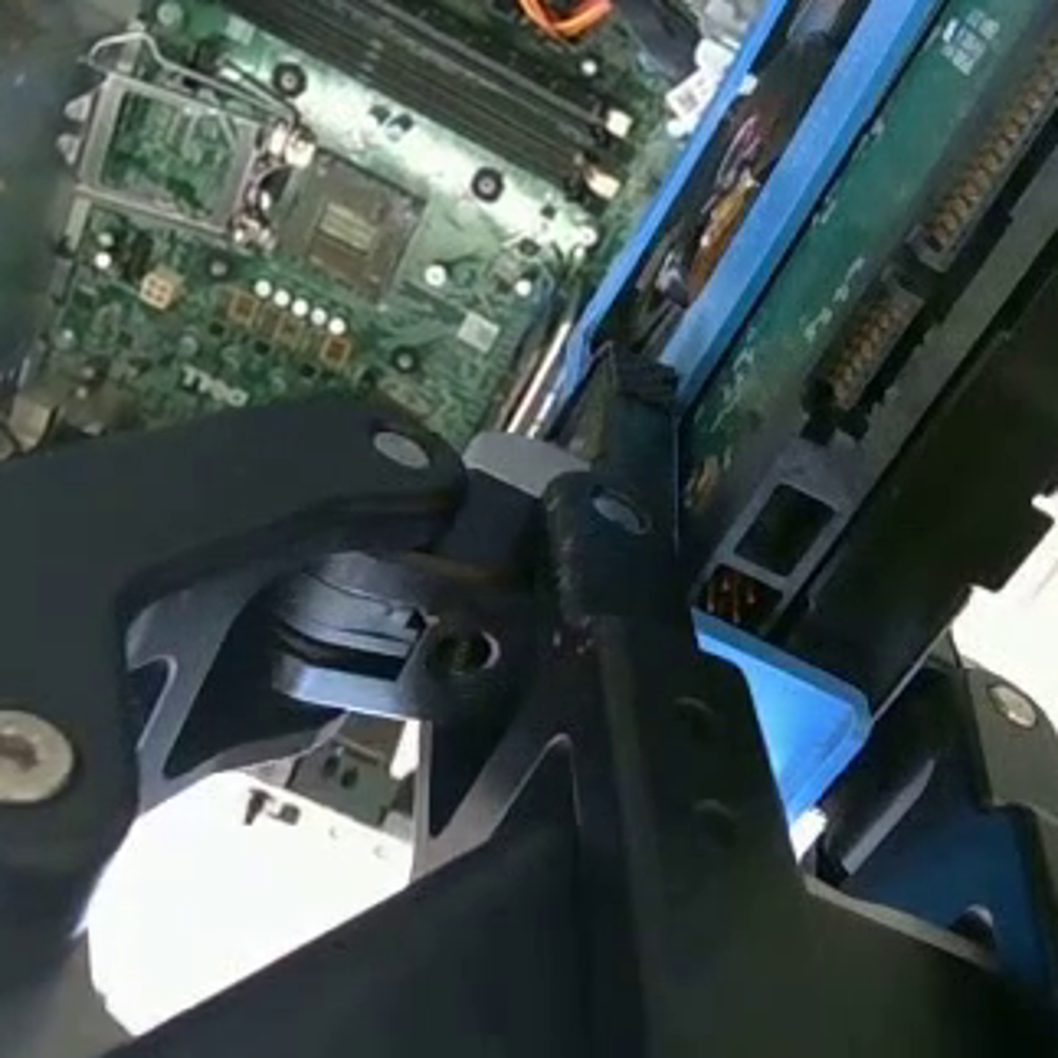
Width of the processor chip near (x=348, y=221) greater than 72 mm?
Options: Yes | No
No

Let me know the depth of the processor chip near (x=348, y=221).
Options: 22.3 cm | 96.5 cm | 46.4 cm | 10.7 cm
46.4 cm

